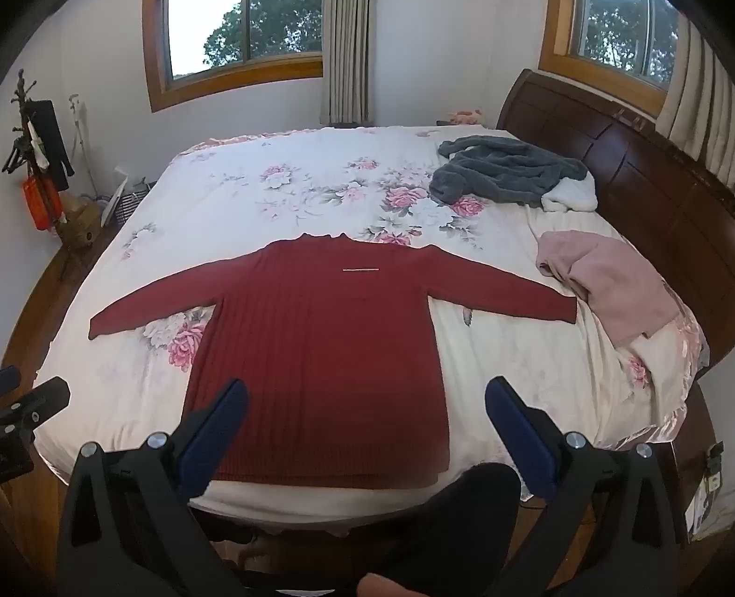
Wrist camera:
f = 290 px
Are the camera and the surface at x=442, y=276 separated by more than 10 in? Yes
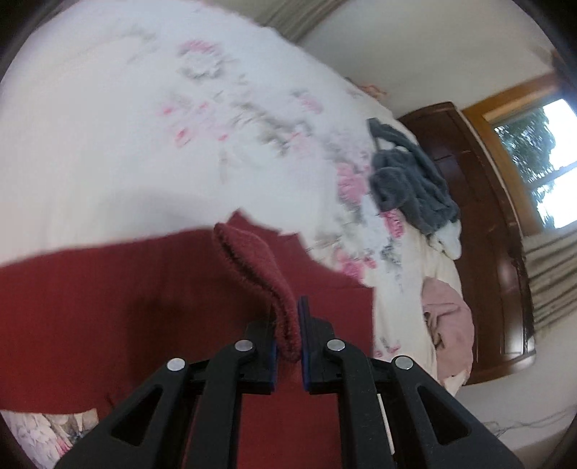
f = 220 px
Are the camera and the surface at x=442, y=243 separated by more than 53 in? No
